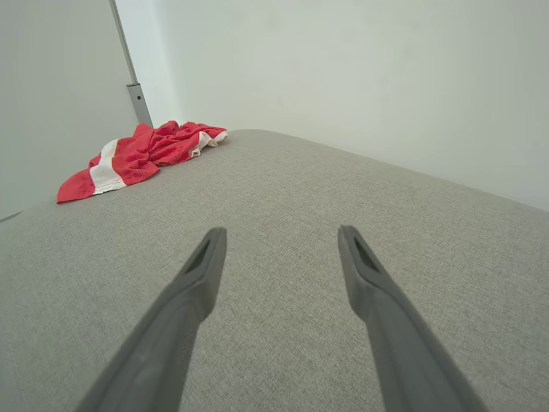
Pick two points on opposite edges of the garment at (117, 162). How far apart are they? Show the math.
Physical span ≈ 24.3 cm
Opposite edges: (58, 190), (202, 124)
Span in the image = sqrt((202 - 58)^2 + (190 - 124)^2) = 158 px
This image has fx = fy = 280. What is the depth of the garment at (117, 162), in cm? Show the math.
Depth = focal length * physical span / span in the image = 280 * 24.3 / 158 = 43.1 cm
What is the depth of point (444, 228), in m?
0.265
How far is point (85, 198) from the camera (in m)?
0.376
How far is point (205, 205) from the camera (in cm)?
32.4
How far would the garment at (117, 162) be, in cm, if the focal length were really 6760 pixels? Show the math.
Depth = focal length * physical span / span in the image = 6760 * 24.3 / 158 = 1039.7 cm
